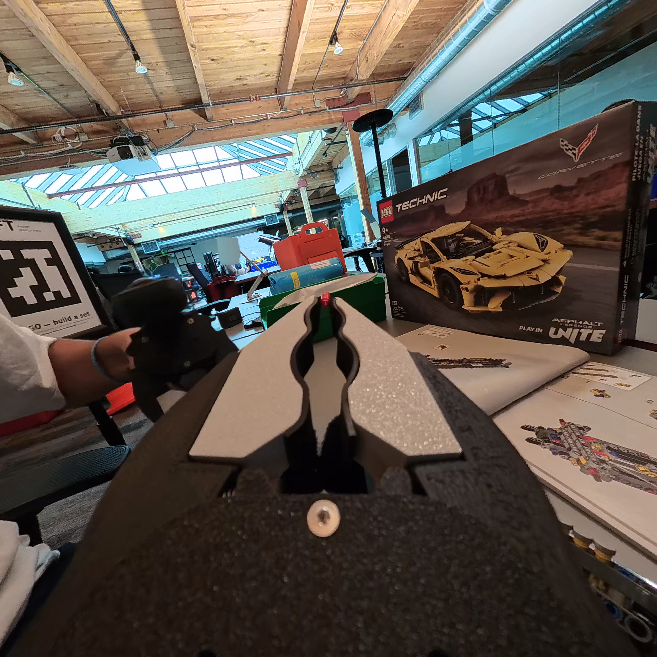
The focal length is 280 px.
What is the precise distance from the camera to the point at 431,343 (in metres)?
0.479

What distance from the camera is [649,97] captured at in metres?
2.543

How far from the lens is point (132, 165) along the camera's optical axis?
401.6 cm

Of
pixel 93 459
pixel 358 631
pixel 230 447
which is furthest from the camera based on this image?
pixel 93 459

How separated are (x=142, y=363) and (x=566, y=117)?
4.789 metres

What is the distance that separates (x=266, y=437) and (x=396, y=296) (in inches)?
23.06

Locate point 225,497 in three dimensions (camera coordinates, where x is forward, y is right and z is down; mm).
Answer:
(58, -22, 35)

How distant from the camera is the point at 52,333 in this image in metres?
0.609

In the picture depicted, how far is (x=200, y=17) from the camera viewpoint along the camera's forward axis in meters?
2.954

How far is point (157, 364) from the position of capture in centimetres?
24.5

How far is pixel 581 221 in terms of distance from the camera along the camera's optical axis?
313mm

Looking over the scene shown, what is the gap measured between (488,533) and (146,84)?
5.524 meters

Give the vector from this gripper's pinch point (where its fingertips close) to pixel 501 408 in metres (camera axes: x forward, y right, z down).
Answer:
(0.129, 0.177, 0.097)

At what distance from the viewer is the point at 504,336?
43.2 centimetres

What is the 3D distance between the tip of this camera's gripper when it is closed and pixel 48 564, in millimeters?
435

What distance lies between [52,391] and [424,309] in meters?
0.592

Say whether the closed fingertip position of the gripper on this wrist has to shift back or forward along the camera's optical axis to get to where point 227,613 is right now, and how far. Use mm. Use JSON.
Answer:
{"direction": "back", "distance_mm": 113}

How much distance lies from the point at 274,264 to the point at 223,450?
4557 millimetres

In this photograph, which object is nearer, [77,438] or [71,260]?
[71,260]

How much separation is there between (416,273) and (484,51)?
16.508ft

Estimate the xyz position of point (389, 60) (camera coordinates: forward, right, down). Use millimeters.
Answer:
(4459, 994, -4331)

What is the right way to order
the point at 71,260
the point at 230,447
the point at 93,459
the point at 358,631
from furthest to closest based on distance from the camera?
the point at 71,260 > the point at 93,459 > the point at 230,447 > the point at 358,631

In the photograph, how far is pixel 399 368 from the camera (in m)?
0.089

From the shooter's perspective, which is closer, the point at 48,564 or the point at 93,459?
the point at 48,564

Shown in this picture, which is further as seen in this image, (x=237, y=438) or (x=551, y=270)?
(x=551, y=270)

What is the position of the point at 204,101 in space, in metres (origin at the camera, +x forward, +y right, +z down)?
(3.910, -1.760, -3.221)

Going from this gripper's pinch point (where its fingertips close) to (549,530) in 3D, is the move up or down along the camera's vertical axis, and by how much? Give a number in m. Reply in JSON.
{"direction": "down", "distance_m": 0.053}
